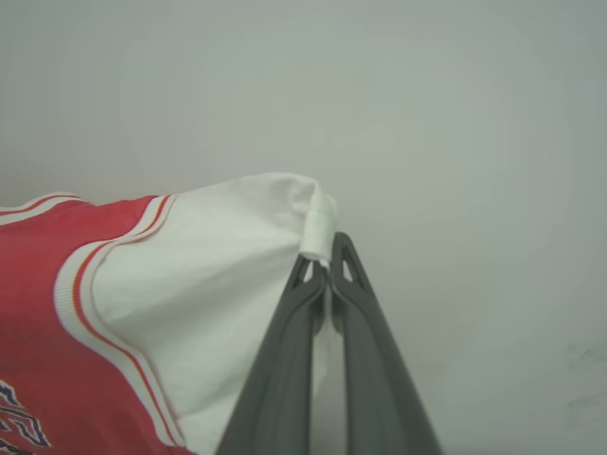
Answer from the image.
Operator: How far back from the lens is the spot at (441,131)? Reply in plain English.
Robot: About 0.253 metres from the camera.
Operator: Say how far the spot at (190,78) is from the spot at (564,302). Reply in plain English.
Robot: Estimated: 0.430 metres.
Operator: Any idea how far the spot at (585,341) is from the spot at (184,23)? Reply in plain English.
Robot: Close to 0.520 metres.
